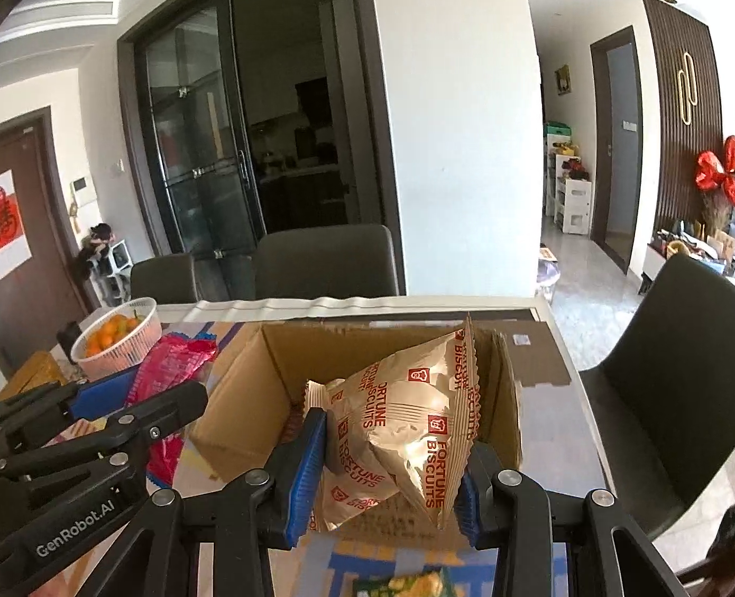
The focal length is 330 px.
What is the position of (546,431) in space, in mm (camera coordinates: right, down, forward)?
(207, 150, 313)

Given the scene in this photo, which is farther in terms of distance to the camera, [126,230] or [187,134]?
[126,230]

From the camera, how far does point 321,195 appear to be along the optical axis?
3369 mm

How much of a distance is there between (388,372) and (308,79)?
3694mm

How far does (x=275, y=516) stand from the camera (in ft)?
0.204

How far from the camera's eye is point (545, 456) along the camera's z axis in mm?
285

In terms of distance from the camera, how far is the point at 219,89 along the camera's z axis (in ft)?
4.176

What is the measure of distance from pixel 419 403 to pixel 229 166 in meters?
1.743

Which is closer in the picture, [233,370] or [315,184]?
[233,370]

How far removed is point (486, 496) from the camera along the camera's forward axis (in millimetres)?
65

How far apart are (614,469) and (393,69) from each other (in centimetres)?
137.8

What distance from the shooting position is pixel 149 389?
0.131m

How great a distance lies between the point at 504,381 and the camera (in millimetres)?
223

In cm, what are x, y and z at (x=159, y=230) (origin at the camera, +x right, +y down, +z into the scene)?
(-130.3, -45.1, 171.7)

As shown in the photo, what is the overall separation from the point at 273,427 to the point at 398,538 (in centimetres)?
17.5

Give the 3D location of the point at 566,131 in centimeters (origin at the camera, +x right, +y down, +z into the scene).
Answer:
(225.1, -201.2, 291.2)

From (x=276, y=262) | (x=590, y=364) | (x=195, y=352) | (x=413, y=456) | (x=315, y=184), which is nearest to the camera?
(x=413, y=456)

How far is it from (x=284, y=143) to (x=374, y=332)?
3.708 meters

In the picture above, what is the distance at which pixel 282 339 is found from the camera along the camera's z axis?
314mm

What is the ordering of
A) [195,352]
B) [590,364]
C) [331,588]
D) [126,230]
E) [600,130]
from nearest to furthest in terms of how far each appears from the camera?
[195,352]
[331,588]
[590,364]
[126,230]
[600,130]

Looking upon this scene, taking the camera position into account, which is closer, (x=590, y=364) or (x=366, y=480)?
(x=366, y=480)

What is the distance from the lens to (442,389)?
90mm

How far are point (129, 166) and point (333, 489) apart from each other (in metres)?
2.186
